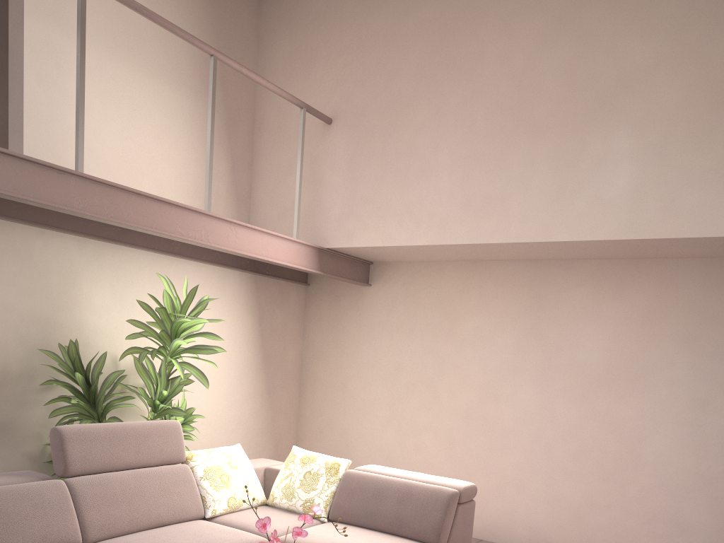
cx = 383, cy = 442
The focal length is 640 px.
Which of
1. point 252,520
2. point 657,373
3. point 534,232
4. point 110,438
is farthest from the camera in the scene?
point 657,373

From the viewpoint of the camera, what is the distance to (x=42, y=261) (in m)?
3.91

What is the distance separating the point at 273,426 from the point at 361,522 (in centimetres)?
232

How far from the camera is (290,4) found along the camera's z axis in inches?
199

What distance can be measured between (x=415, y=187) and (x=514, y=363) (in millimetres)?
1511

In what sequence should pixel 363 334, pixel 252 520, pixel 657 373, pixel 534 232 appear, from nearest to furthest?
pixel 252 520 → pixel 534 232 → pixel 657 373 → pixel 363 334

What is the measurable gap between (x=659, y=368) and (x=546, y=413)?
2.80 feet

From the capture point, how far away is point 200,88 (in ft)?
15.9

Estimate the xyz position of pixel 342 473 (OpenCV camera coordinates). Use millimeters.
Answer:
(-263, 196, 4096)

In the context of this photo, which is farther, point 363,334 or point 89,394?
point 363,334

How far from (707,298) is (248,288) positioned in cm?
351

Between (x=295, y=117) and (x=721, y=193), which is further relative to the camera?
(x=295, y=117)

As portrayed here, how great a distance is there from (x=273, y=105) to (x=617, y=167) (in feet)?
9.46

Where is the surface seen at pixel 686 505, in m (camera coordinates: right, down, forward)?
(2.09, 0.44, 4.43)

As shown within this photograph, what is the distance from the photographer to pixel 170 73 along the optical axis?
4.60m

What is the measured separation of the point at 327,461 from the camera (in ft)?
13.6

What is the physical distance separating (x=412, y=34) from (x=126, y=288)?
106 inches

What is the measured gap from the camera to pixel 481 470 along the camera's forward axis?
522 centimetres

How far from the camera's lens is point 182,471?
378 centimetres

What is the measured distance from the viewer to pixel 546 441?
4.92 metres

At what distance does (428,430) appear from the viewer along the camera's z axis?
17.9 ft

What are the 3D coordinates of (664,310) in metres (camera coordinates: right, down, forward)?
(1.94, -0.91, 4.42)

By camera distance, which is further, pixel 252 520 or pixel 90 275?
pixel 90 275
